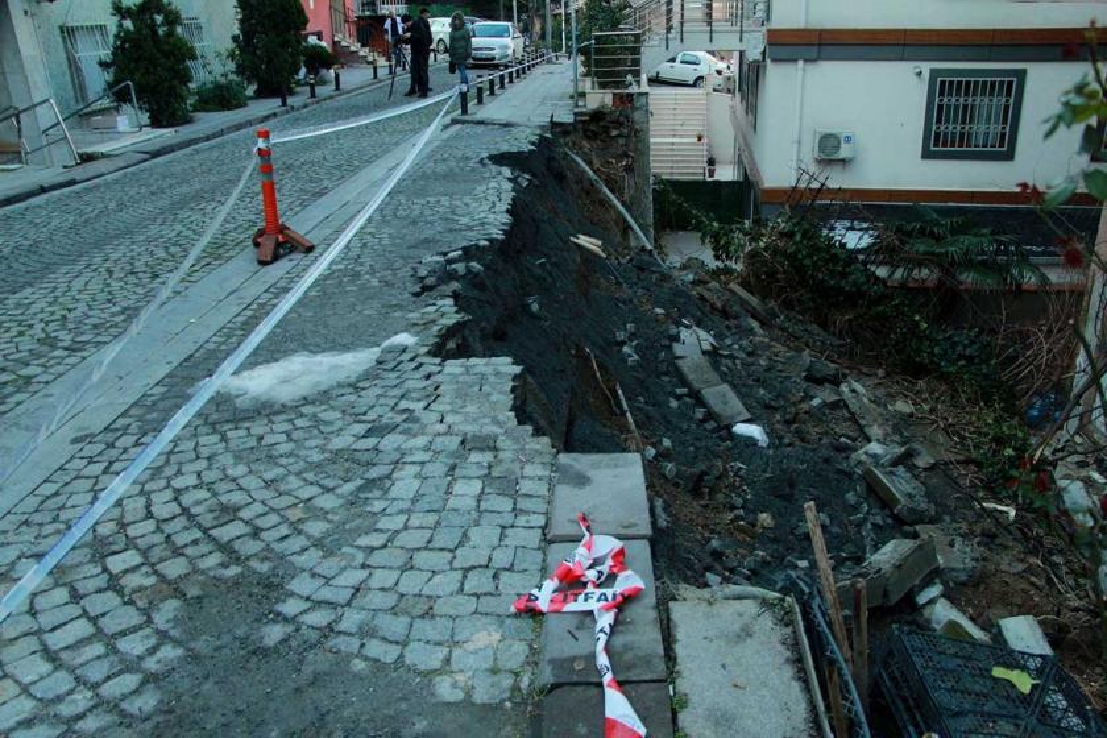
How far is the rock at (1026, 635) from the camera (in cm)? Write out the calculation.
Endpoints: (998, 621), (1053, 654)
Physical size ≈ 38.2 cm
Apparent size = sqrt((1053 - 998)^2 + (654 - 621)^2) = 64 px
Focal length ≈ 920 px
Distance = focal length * physical size / apparent size = 920 * 38.2 / 64 = 549.1 cm
